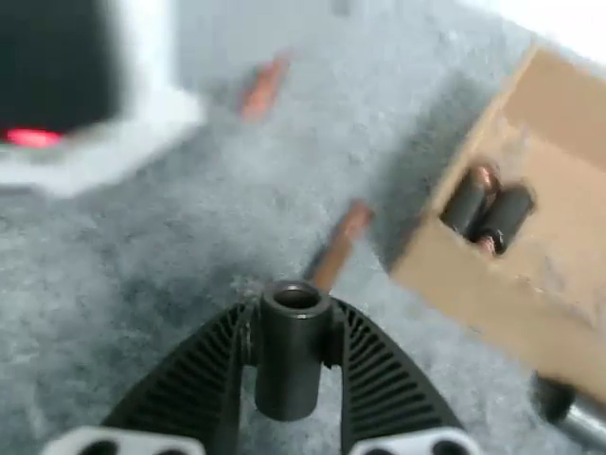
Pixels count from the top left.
How far does the spot at (128, 307) lie from the point of view of this shot? No need to be exact. Spell it out. -> Seventeen centimetres
What is the distance between the spot at (347, 440) and the sleeve at (290, 365), measured point to point? No need to be exact. Spell it out. -> Four centimetres
Less than 20 centimetres between the lens and the sleeve at (290, 365)? -> Yes
How far off is the spot at (51, 381) from whoever took this picture? No need to be exact. Spell it out. -> Fifteen centimetres
I'd like the distance from the camera to the spot at (304, 157). No need to be exact. Spell it out. -> Twenty-three centimetres
Please tell me the depth of the spot at (362, 270) as seen from the camera. No need to be exact. Spell it out. -> Twenty centimetres
How far does the spot at (104, 368) lie from the point of view of this shot? No need to be exact. Spell it out. -> Fifteen centimetres
Report the point-to-point distance between the spot at (104, 368) and the spot at (245, 312). No need to be exact. Spell it out. -> Seven centimetres
